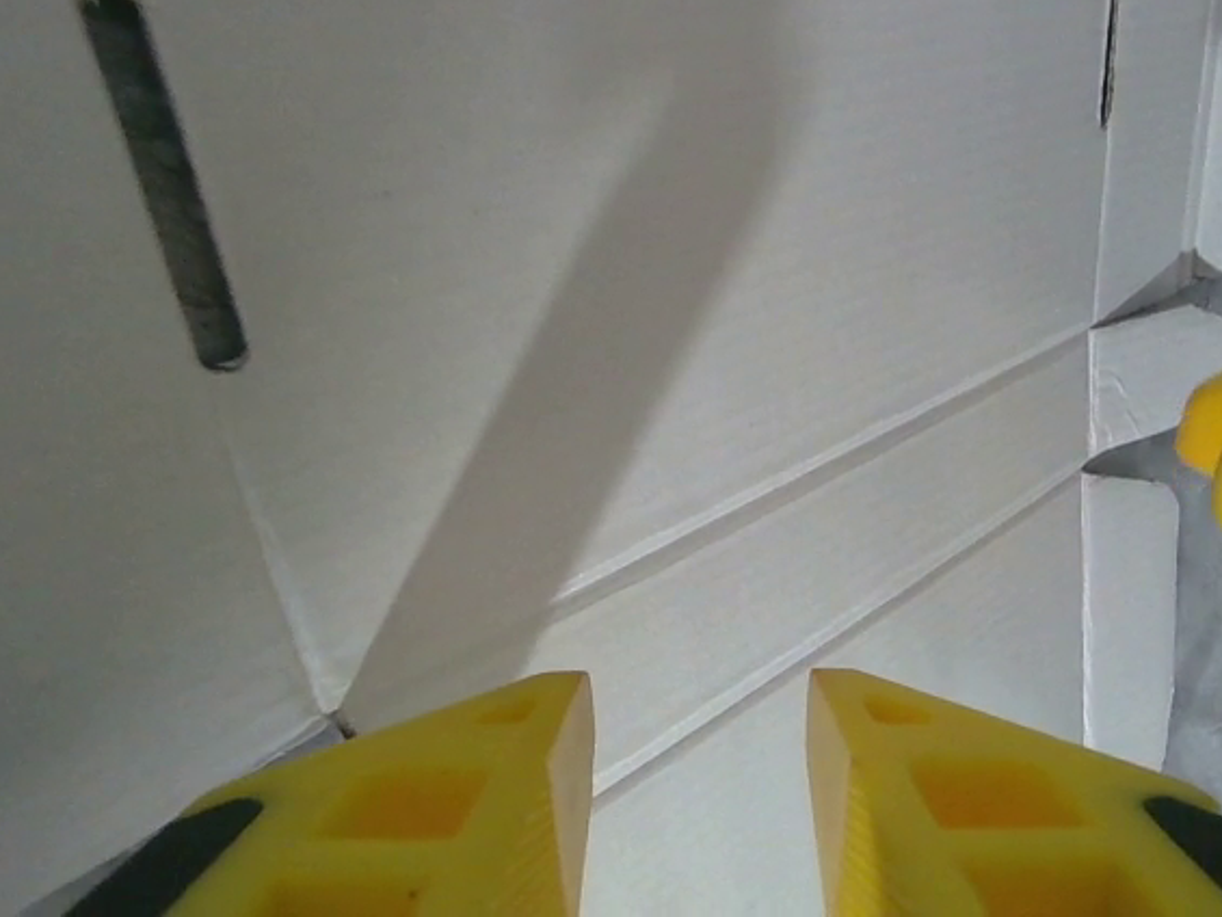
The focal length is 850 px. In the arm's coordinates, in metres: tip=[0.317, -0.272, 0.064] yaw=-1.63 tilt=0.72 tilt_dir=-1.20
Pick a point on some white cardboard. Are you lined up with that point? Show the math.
White cardboard: at (632, 267)
Where the gripper would land if it went straight down: (506, 589)
Gap right in the image ~ 0.022 m
Gap up in the image ~ 0.048 m
Image right, in the arm's axes = (cos(yaw), sin(yaw)) = (cos(-1.63), sin(-1.63)) = (-0.059, -0.998)
Image up, in the arm's axes = (-sin(yaw), cos(yaw)) = (0.998, -0.059)
Move = gap right * image right + gap up * image up = 0.022 * (-0.059, -0.998) + 0.048 * (0.998, -0.059) = (0.047, -0.025) m
Goal = tip + move = (0.317, -0.272) + (0.047, -0.025) = (0.364, -0.297) m
Length of the move = sqrt(0.047**2 + (-0.025)**2) = 0.053 m
Lined up (within 0.02 m)? 0.053 >= 0.02, so no
